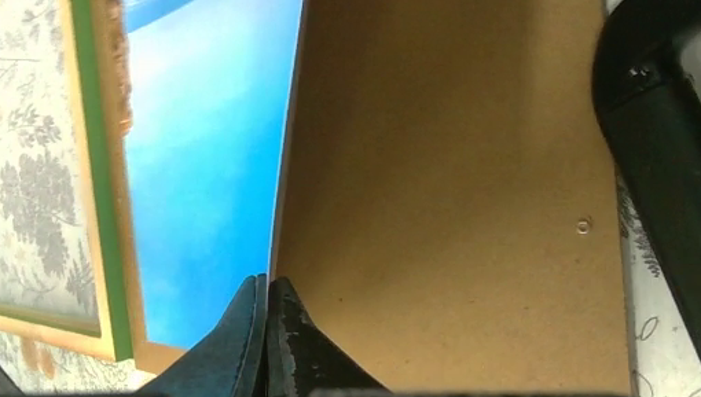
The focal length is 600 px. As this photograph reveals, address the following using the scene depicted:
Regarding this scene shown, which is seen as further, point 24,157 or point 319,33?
point 24,157

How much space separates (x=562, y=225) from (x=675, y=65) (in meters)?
0.06

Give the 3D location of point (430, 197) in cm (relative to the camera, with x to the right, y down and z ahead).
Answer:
(3.0, 0.0, 23.8)

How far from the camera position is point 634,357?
0.657 ft

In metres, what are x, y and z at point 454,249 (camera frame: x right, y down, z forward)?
(0.039, 0.020, 0.234)

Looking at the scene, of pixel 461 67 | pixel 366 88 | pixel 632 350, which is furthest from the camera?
pixel 366 88

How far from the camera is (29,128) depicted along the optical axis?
46.5 centimetres

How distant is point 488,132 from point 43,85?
0.37 metres

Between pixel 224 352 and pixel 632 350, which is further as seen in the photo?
pixel 632 350

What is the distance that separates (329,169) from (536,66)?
0.10 meters

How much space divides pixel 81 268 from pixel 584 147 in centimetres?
36.8

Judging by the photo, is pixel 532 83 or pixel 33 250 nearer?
pixel 532 83

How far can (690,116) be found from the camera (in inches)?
6.48

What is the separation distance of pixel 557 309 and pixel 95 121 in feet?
0.98

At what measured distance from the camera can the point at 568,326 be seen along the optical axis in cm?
21.1

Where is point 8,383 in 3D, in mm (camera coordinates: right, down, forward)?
(-352, 192, 565)

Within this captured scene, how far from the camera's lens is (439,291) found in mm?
240

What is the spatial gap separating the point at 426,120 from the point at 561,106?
5.0 centimetres

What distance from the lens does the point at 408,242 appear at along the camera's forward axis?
24.7 cm

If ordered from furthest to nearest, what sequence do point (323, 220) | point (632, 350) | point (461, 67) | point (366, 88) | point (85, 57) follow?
point (85, 57) > point (323, 220) > point (366, 88) > point (461, 67) > point (632, 350)

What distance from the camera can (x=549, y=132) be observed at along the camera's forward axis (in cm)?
20.8

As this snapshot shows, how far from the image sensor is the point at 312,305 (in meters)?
0.28

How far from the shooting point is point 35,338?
1.508 ft
